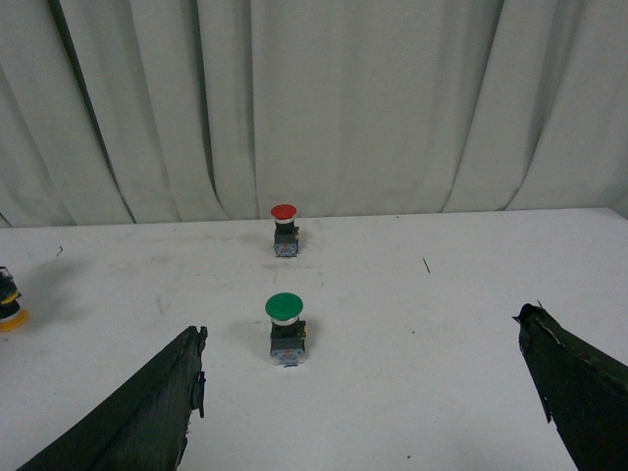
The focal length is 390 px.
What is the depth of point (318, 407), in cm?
37.8
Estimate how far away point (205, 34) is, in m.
0.511
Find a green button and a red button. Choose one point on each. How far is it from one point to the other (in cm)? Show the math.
Green button: at (285, 306), depth ~ 39.7 cm
Red button: at (282, 211), depth ~ 58.1 cm
Offset across the image ~ 11.2 cm
Depth offset = 58.1 - 39.7 = 18.4 cm
Straight-line distance = sqrt(offset across the image**2 + depth offset**2) = sqrt(11.2**2 + 18.4**2) = 21.5 cm
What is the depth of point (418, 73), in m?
0.556
